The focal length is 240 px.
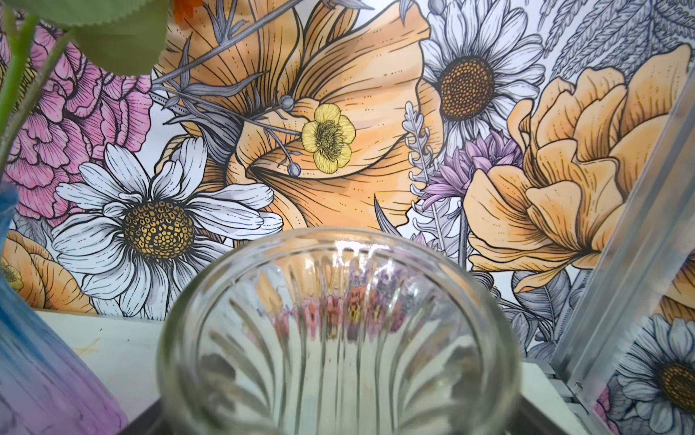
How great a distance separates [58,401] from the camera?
15.7cm

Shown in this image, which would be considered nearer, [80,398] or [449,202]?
[80,398]

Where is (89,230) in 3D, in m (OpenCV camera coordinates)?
(-0.346, -0.001, 0.334)

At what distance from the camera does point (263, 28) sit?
0.237m

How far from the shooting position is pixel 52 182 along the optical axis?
31.4 cm

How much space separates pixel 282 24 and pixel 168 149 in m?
0.183

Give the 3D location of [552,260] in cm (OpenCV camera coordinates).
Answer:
(25.9, 3.4, 29.6)

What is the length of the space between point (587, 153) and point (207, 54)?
0.403 meters

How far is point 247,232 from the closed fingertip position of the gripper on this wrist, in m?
0.255

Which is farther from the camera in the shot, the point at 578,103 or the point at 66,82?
the point at 66,82

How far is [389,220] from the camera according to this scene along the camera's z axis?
29.4 centimetres

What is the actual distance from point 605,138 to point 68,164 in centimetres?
60.9

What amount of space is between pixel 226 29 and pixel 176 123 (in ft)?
0.355

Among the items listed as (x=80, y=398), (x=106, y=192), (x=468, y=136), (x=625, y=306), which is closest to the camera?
(x=80, y=398)

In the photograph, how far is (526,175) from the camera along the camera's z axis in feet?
0.866

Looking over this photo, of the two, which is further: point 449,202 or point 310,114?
point 449,202

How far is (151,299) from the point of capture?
36.8cm

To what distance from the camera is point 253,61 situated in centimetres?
24.8

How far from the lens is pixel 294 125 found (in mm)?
265

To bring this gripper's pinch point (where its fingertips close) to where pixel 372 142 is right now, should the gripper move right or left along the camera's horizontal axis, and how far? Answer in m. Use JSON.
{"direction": "right", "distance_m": 0.036}

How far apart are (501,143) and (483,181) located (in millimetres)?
39

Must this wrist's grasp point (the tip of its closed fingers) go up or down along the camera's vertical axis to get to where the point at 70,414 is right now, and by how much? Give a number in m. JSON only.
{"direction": "down", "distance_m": 0.065}

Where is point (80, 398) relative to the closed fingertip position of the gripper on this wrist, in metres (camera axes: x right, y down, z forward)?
(-0.182, 0.060, 0.075)

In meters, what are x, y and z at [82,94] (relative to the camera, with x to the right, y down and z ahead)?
(-0.289, -0.143, 0.273)

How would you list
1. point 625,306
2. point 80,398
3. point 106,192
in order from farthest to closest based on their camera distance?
point 106,192
point 625,306
point 80,398

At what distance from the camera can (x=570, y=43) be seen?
0.727ft

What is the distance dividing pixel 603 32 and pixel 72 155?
1.881ft
